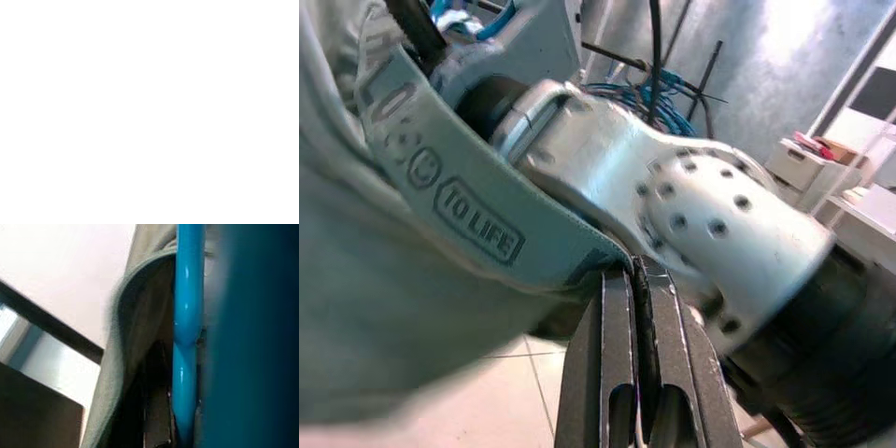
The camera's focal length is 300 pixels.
range offset the spot at <280, 408> behind the spot at <188, 326>	6.1 cm
the spot at <145, 392> camera depth	7.5 cm
the spot at <185, 253> distance from viewpoint	6.4 cm
